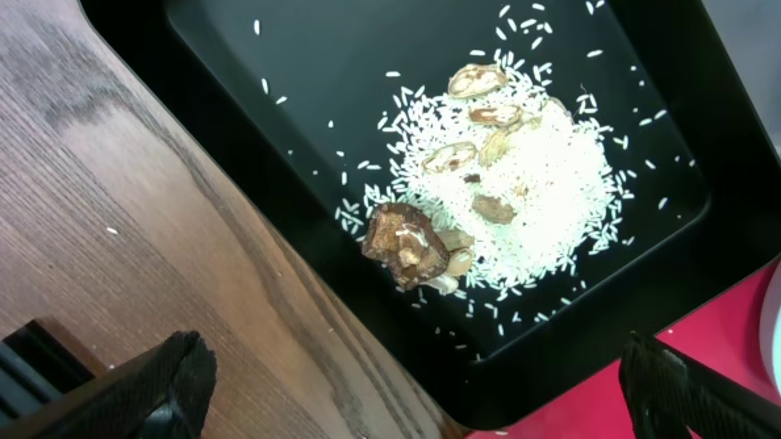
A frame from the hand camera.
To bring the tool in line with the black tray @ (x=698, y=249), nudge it right.
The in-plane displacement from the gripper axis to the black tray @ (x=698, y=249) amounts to 14.6 cm to the right and 4.5 cm down.
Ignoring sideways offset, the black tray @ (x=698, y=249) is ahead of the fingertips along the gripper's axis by 11.5 cm.
